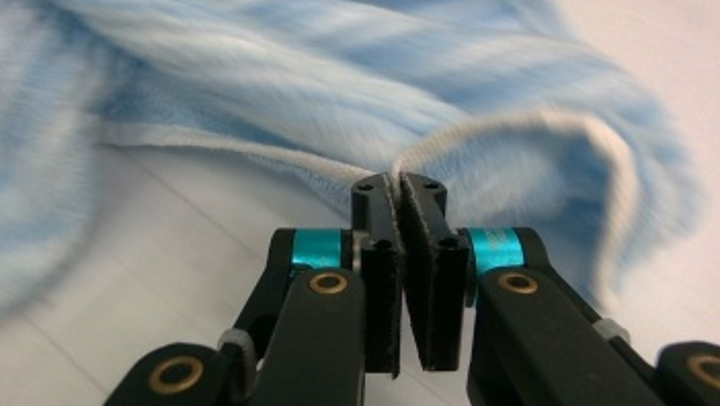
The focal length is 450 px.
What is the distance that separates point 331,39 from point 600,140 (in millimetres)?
79

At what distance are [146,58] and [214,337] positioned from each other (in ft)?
0.254

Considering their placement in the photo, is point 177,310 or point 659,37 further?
point 659,37

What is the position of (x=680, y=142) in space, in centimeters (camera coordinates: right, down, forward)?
(11.6, -2.2, 16.4)

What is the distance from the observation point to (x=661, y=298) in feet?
0.443

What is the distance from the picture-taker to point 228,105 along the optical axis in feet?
0.385

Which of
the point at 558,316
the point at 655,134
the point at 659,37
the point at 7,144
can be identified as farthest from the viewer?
the point at 659,37

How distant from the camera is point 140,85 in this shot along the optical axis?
12.3 cm

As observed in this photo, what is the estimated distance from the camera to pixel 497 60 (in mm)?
134

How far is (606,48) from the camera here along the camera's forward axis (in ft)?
0.598

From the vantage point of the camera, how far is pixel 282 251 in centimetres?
8.0

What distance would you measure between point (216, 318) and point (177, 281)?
0.015 metres

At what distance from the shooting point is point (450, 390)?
0.378ft

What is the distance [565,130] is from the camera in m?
0.120

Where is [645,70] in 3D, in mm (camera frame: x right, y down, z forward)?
(114, -53, 179)

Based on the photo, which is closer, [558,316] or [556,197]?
[558,316]

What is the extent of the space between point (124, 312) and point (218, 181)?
0.138ft

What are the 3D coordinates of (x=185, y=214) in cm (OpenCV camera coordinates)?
(-5.0, 0.3, 12.7)

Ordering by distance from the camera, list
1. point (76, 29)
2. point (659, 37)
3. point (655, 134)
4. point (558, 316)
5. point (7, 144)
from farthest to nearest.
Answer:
point (659, 37) > point (655, 134) > point (76, 29) > point (7, 144) > point (558, 316)

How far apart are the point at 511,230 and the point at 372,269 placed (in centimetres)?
2.7

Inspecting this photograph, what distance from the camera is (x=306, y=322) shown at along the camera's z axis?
6.0 cm

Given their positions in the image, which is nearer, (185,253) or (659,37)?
(185,253)

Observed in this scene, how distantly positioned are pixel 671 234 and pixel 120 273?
16.6 cm
